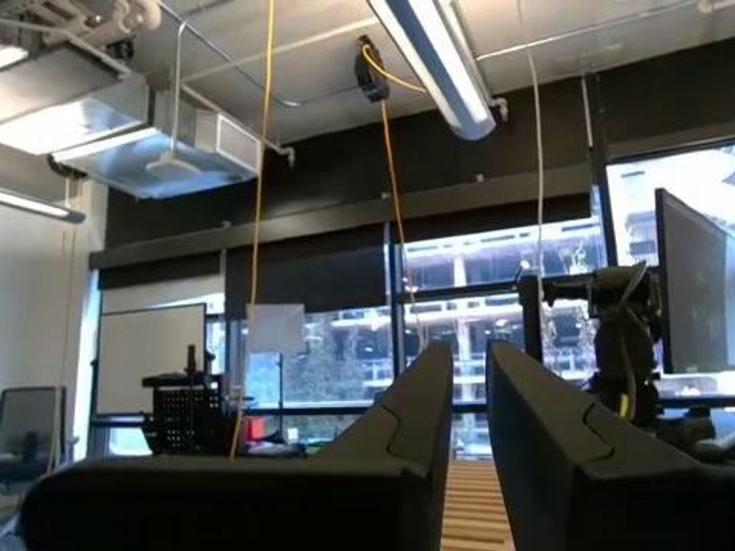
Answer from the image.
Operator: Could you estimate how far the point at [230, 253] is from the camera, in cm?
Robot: 408.0
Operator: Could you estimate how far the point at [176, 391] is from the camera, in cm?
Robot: 258.9
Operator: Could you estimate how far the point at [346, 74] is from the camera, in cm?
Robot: 322.1
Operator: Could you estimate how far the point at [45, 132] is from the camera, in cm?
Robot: 349.3
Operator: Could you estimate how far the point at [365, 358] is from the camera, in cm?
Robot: 357.2
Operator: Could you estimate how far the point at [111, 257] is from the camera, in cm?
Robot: 448.2
